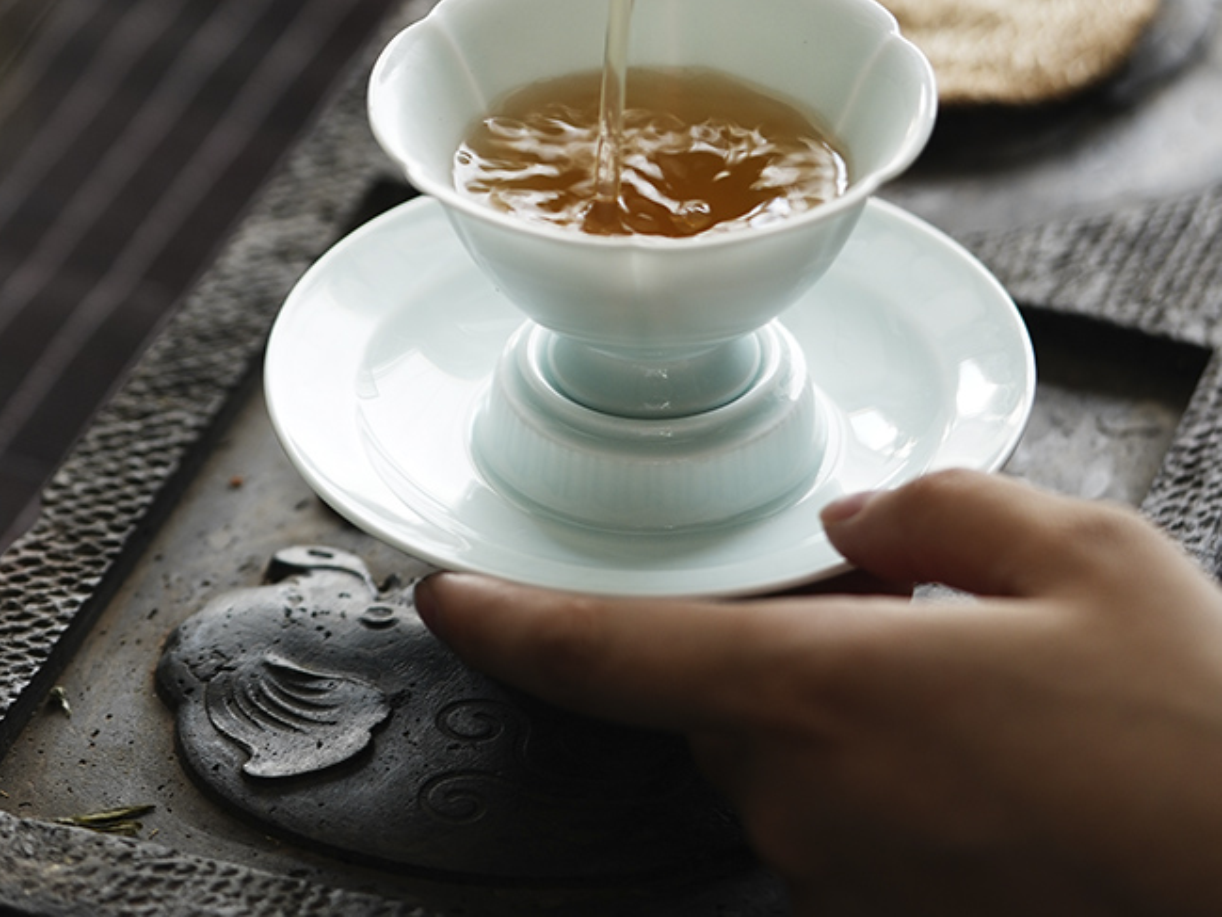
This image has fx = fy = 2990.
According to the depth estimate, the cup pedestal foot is 40.9 cm from the camera.
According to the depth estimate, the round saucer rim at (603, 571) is 39.7 cm from the camera.
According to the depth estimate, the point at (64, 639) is 43.3 cm from the camera.
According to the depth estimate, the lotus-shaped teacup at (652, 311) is 39.1 cm from the camera.
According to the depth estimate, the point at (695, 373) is 41.2 cm from the camera.
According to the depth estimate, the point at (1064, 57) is 55.1 cm from the camera.
